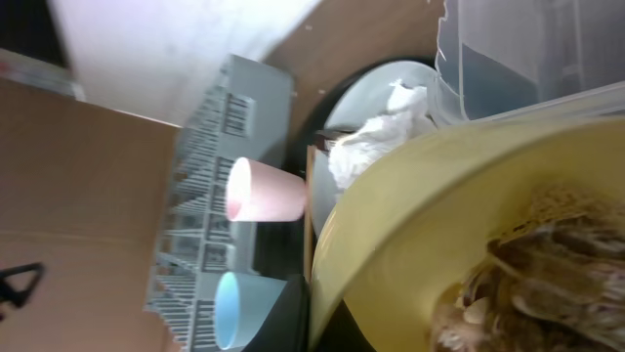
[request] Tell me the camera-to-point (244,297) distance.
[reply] Roughly 318 mm.
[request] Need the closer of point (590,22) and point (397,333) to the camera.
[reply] Point (397,333).
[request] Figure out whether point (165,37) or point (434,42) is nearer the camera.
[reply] Point (434,42).
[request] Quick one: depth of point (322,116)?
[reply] Roughly 387 mm.
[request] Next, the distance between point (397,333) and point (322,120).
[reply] Roughly 289 mm.
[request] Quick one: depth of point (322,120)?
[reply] Roughly 388 mm.
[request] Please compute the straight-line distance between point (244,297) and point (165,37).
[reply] Roughly 546 mm.
